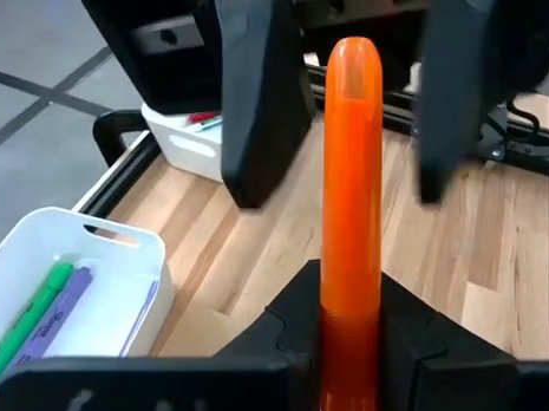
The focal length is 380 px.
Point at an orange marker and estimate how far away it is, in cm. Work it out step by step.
Position in the image: (351, 243)
Edges: (324, 230), (380, 232)
Apparent span = sqrt((380 - 324)^2 + (232 - 230)^2) = 56 px
Physical span ≈ 1.1 cm
Distance from the camera = focal length * physical span / apparent span = 380 * 1.1 / 56 = 7.5 cm
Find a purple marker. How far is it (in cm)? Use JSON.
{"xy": [39, 332], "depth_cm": 34.2}
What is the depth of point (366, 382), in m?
0.077
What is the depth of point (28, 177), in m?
1.537
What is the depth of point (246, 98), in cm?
7.8
